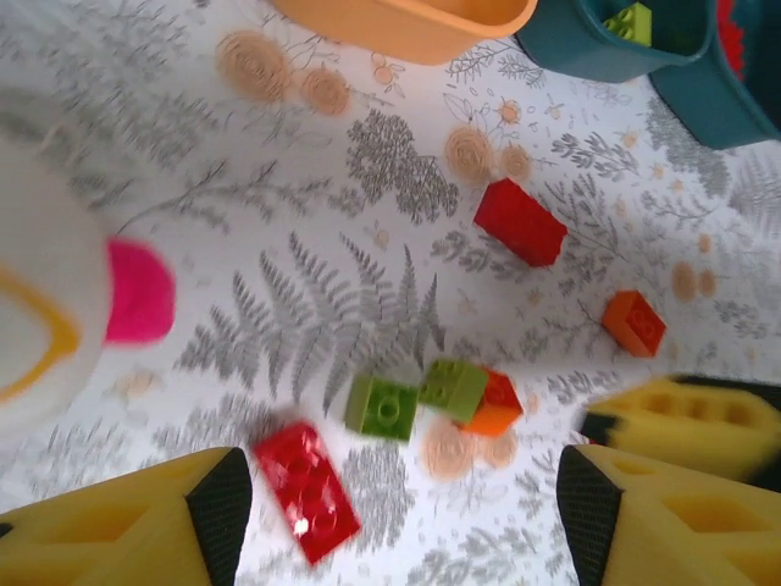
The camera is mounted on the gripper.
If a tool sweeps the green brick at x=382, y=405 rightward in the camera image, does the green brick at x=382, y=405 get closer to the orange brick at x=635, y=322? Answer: Yes
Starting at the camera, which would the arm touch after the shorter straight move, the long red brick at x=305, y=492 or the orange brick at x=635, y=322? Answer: The long red brick
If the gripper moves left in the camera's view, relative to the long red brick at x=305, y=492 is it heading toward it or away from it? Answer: Toward it
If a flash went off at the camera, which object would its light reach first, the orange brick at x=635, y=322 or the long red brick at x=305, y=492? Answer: The long red brick
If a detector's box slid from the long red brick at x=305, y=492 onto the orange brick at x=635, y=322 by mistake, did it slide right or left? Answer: Right
